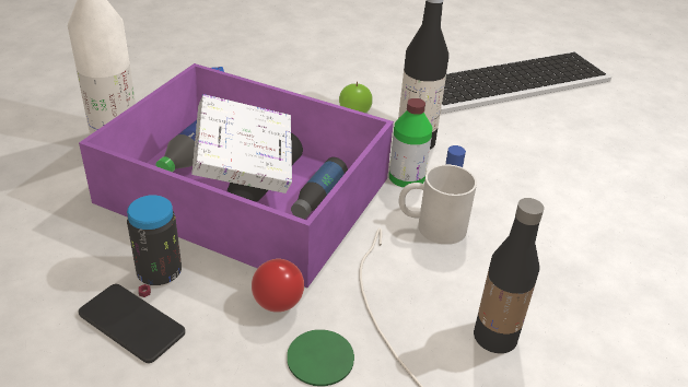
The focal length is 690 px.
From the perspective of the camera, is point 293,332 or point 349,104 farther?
point 349,104

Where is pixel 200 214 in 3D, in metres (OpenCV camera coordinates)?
(-0.212, 0.031, 1.020)

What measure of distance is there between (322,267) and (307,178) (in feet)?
0.715

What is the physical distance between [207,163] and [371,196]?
0.283m

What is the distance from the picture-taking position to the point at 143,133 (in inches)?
46.62

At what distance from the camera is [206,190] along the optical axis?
0.984 m

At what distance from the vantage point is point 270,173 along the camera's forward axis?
108.4 centimetres

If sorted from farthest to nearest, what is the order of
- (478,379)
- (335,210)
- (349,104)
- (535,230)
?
(349,104), (335,210), (478,379), (535,230)

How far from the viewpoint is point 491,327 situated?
90.6cm

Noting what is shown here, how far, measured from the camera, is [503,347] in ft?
3.024

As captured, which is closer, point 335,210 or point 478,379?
point 478,379

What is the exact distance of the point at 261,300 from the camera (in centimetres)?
93.0

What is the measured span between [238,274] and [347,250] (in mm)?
171

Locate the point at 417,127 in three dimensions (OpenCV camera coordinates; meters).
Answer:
(0.120, -0.109, 1.134)

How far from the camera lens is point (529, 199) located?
819mm

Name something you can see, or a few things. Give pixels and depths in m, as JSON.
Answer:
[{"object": "ball", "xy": [278, 285], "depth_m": 0.921}, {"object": "bottle", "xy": [510, 282], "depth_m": 0.849}, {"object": "phone", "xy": [132, 323], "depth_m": 0.929}]

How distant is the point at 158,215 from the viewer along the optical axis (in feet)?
3.041

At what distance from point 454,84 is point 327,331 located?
2.357 feet
